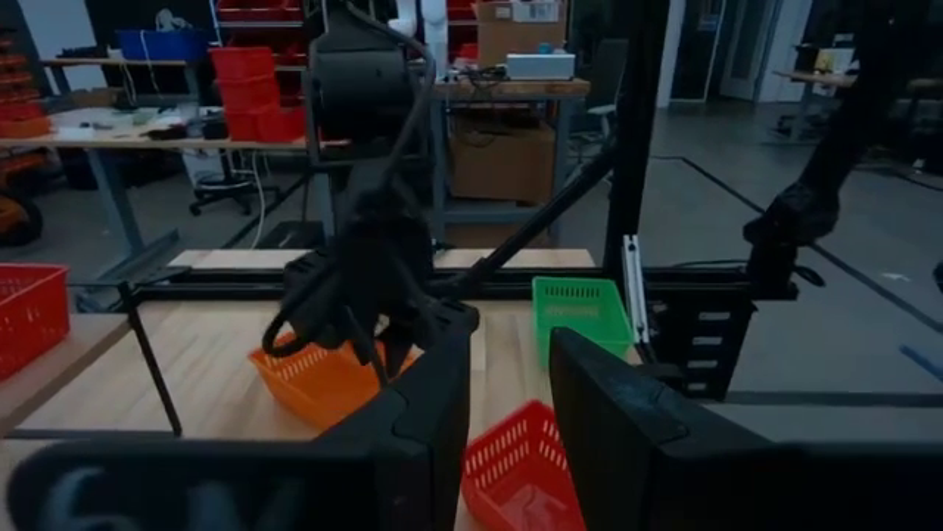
side shift to align with the red basket at <34, 301> (mm): 349 to the left
forward gripper travel left to the red basket at <34, 301> (mm): 235
